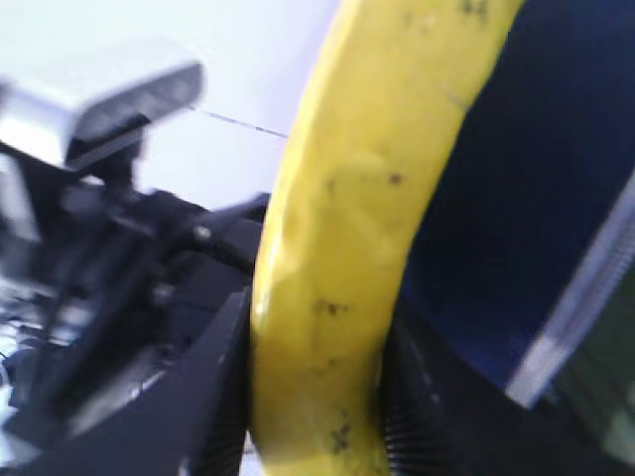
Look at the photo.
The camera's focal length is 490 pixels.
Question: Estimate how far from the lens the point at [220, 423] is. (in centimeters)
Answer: 7.4

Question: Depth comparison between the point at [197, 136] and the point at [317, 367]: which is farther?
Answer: point at [197, 136]

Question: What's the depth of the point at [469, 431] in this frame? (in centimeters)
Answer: 6.5

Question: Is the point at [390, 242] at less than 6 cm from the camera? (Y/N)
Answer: N

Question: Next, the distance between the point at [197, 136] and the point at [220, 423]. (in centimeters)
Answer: 69.4

